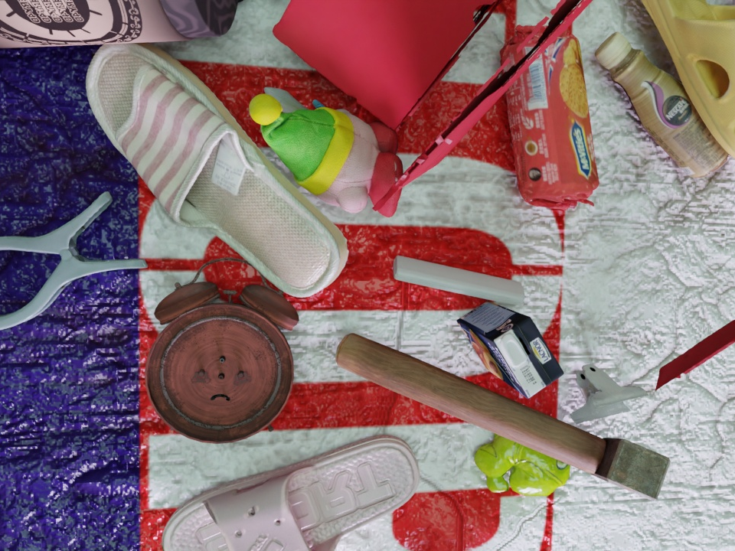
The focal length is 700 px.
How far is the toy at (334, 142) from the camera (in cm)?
60.1
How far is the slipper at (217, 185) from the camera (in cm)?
57.7
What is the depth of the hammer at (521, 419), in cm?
64.1
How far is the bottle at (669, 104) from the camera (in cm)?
69.9
